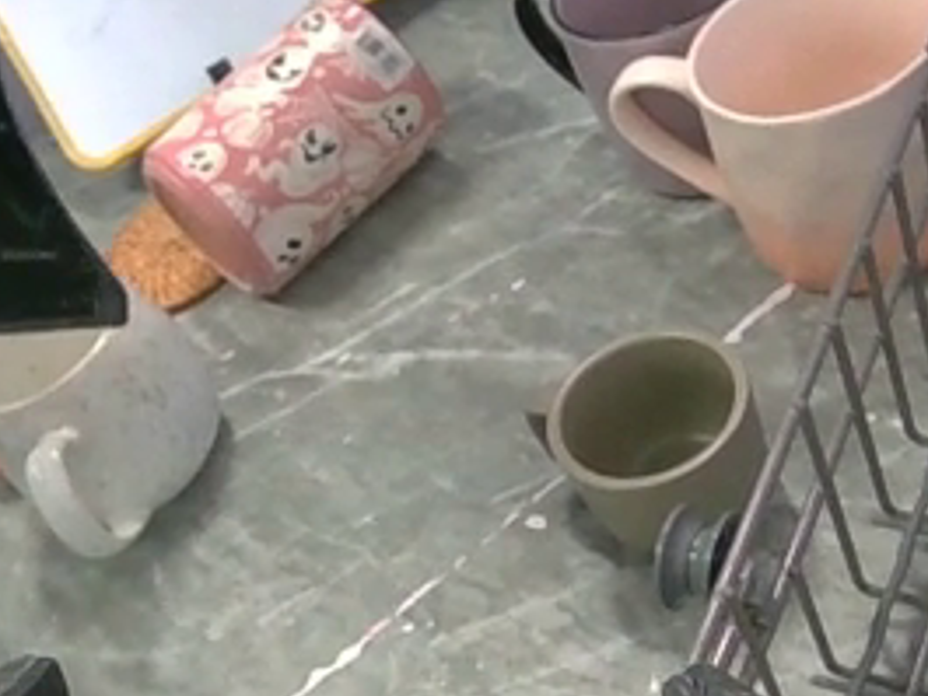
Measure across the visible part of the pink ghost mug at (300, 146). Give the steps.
Actual span ≈ 8.4 cm
Edge pixels: (231, 70), (360, 212)
Apparent span = √((360 - 231)² + (212 - 70)²) = 192 px
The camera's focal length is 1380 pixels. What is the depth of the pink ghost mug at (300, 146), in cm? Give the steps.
Depth = focal length · actual span / apparent span = 1380 · 8.4 / 192 = 60.4 cm
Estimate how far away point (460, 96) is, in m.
0.687
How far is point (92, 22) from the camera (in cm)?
75.3
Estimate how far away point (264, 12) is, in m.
0.738
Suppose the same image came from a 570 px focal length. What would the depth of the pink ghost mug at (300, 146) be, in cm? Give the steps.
Depth = focal length · actual span / apparent span = 570 · 8.4 / 192 = 24.9 cm
